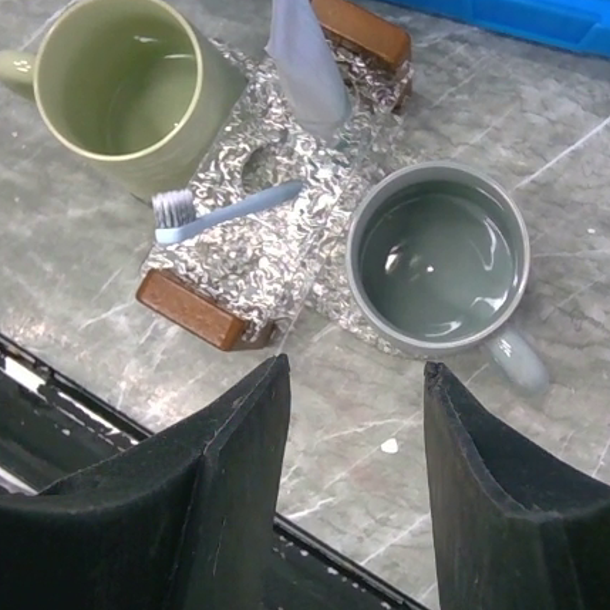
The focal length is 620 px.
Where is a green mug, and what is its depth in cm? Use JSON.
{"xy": [132, 87], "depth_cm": 38.7}
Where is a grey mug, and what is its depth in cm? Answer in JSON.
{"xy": [438, 232], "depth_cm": 37.1}
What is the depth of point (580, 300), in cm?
37.9
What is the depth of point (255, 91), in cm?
33.7
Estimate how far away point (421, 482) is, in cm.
38.0
